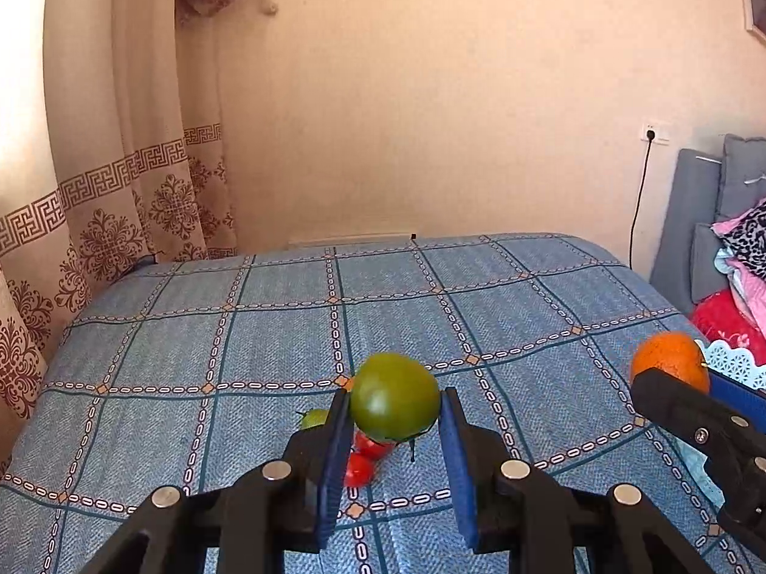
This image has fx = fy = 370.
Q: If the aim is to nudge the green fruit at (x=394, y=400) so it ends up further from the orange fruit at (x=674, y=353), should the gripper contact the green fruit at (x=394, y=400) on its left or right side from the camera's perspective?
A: right
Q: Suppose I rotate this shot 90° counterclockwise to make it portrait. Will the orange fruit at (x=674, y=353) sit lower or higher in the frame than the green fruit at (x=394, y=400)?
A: higher
